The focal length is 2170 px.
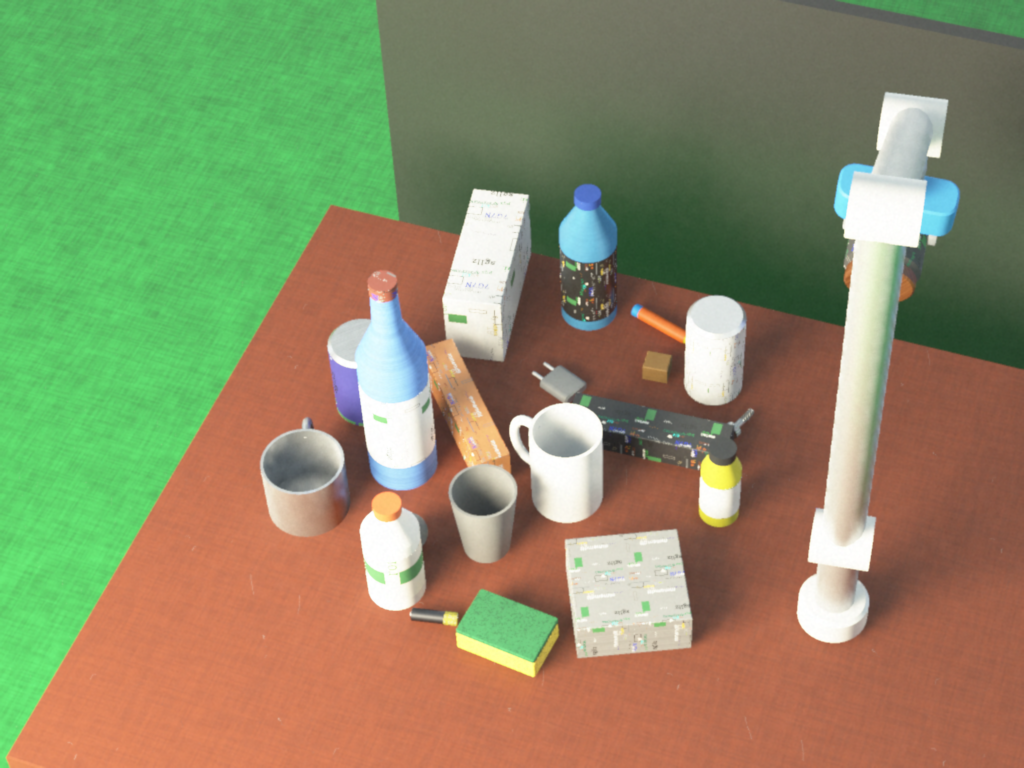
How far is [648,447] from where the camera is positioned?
2.43m

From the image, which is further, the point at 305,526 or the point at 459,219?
the point at 459,219

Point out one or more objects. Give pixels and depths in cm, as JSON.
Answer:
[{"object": "bottle", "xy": [588, 262], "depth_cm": 248.7}]

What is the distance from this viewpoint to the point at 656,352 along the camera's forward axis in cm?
251.9

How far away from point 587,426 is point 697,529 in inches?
6.53

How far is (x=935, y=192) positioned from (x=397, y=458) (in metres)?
0.65

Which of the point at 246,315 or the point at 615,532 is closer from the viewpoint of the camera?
the point at 615,532

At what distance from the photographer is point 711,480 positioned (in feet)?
7.62

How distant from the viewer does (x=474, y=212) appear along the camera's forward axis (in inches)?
101.25

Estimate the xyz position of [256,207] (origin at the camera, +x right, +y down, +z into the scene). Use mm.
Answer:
(-440, -304, 3731)

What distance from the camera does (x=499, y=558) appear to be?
7.739ft

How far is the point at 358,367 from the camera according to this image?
90.63 inches

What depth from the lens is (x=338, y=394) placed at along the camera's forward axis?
8.090 ft

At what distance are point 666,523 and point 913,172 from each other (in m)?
0.64

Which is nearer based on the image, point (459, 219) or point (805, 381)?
point (805, 381)

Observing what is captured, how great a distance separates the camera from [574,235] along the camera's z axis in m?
2.47

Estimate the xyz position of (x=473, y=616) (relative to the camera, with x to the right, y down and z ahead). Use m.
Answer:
(-0.040, 0.244, 2.276)

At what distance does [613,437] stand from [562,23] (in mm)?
550
